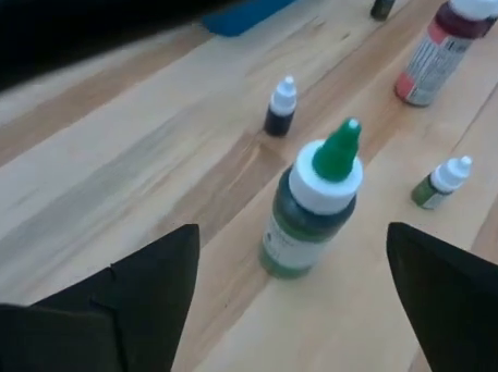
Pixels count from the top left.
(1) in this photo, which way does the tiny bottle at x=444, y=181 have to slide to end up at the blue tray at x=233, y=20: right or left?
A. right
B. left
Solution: B. left
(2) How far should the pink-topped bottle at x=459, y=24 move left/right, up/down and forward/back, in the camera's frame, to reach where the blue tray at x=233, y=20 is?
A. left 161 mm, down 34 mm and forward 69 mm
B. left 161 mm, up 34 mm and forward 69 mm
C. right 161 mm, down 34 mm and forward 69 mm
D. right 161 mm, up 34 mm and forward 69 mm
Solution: B. left 161 mm, up 34 mm and forward 69 mm
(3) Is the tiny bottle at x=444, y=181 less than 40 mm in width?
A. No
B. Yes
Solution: B. Yes
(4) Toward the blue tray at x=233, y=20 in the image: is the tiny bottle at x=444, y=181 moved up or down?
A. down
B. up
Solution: B. up
